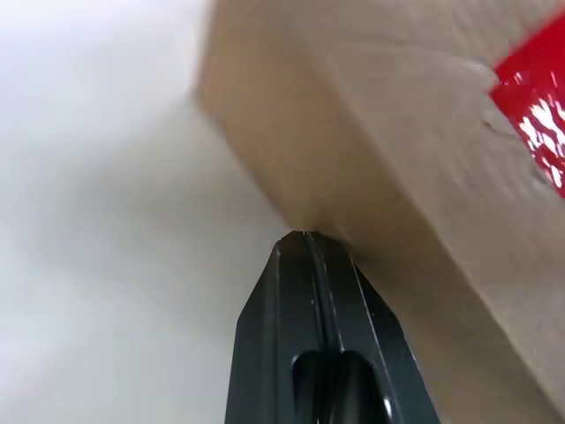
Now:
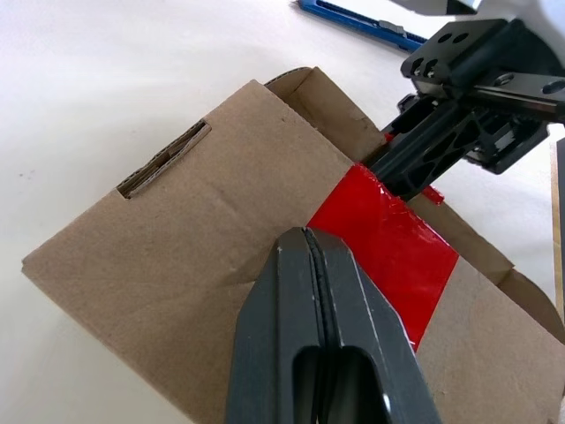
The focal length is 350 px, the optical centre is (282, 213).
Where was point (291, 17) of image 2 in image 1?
out of view
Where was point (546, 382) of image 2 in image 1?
out of view
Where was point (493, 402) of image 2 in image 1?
out of view
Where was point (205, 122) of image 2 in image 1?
out of view
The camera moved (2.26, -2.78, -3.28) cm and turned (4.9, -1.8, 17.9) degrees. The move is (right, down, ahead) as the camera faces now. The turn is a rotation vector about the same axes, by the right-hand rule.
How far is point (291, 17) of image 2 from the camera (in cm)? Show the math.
Same point in image 1: out of view, so can't triangulate
Estimated depth ≈ 22.6 cm
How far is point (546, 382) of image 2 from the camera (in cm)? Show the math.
Same point in image 1: out of view, so can't triangulate
Estimated depth ≈ 11.0 cm
